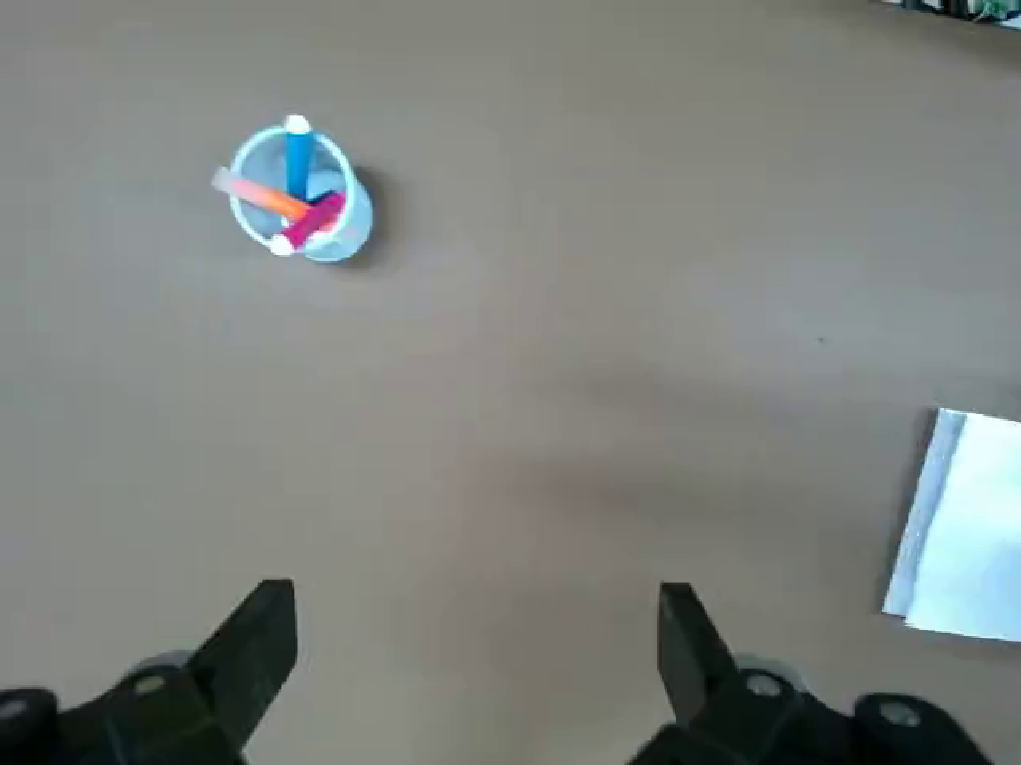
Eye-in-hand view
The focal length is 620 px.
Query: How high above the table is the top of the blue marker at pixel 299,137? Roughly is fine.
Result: It reaches 12 cm.
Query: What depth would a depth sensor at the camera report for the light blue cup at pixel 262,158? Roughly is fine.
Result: 46 cm from the camera.
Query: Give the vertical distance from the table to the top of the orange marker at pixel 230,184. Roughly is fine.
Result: Its top is 11 cm up.
